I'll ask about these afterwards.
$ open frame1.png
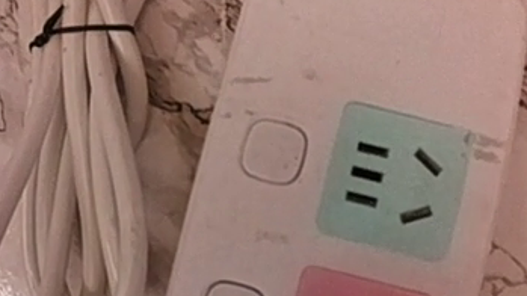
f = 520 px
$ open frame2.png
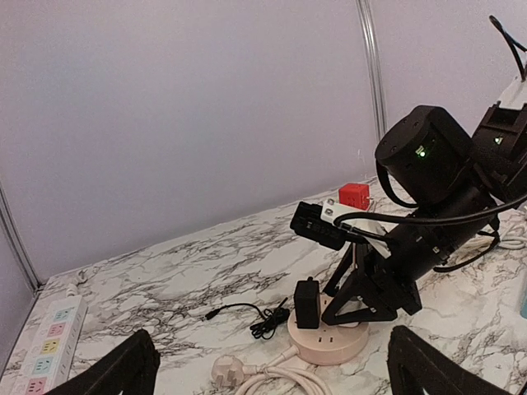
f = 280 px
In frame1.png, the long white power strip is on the right.
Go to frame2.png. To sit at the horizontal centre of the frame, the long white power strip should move right.
